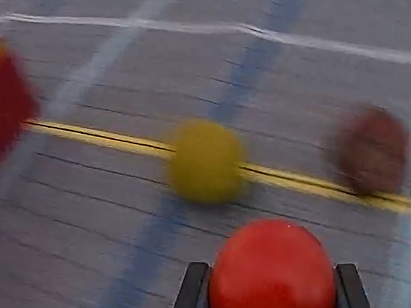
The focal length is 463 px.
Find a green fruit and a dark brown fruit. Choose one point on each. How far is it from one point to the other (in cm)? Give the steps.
Green fruit: pixel (206, 162), depth ≈ 18.0 cm
Dark brown fruit: pixel (376, 151), depth ≈ 18.3 cm
Offset in the image plane ≈ 6.7 cm
Depth offset = 18.3 − 18.0 = 0.3 cm
Distance = √(offset in the image plane² + depth offset²) = √(6.7² + 0.3²) = 6.7 cm
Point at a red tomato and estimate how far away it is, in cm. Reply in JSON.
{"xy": [272, 278], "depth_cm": 10.0}
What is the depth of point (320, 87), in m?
0.247
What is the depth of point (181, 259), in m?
0.181
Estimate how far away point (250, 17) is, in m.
0.302
